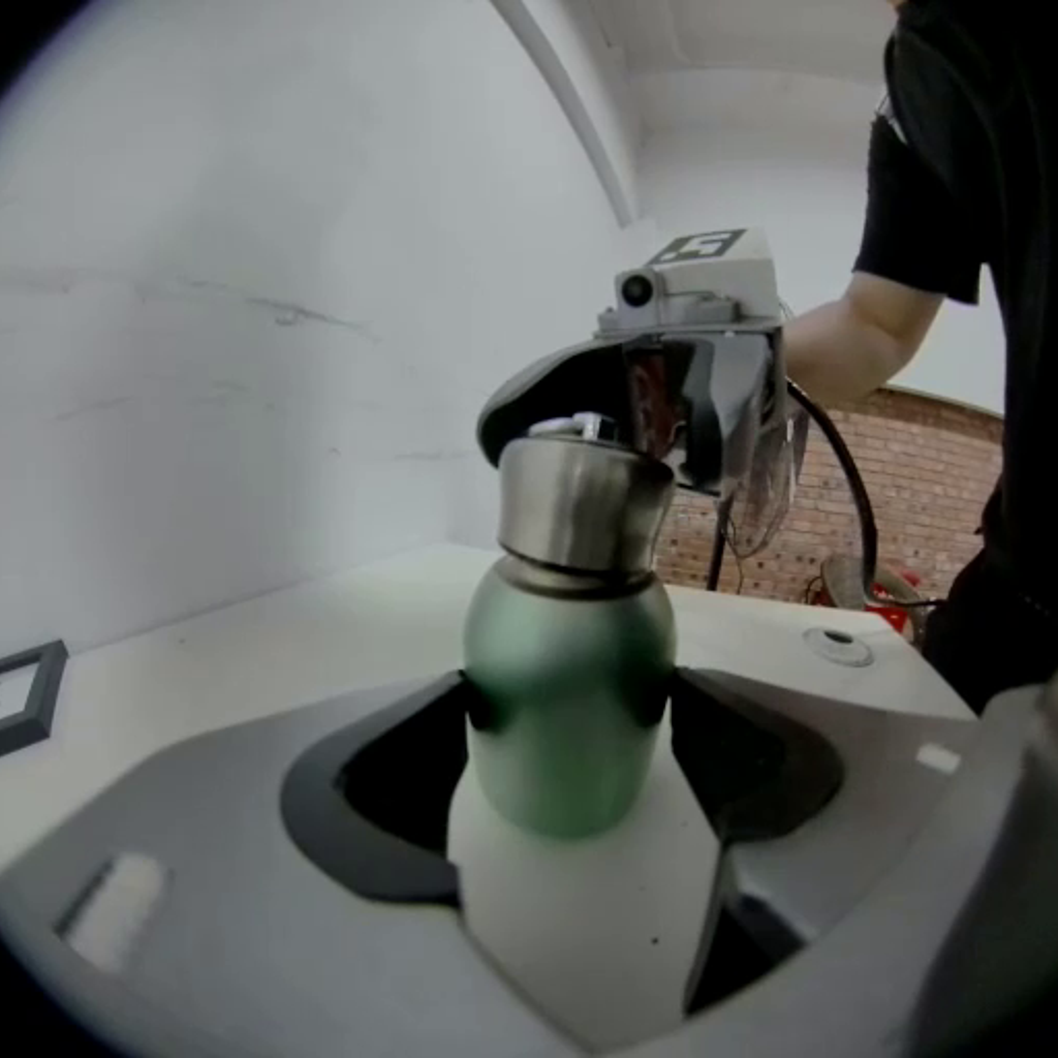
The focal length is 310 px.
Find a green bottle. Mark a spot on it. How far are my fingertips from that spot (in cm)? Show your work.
Where the fingertips would meet: pixel (580, 669), depth: about 11.0 cm
Green bottle: pixel (571, 623), depth: about 8.5 cm
Forward = object depth - fingertip depth = 8.5 - 11.0 = -2.5 cm
Right of the fingertips: about -0.5 cm
Down from the fingertips: about -2.6 cm
Straight-line distance = sqrt(forward^2 + right^2 + down^2) = sqrt((-2.5)^2 + (-0.5)^2 + (-2.6)^2) = 3.6 cm
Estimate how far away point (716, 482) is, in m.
0.072
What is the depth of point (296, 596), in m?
0.246
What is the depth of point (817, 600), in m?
1.286
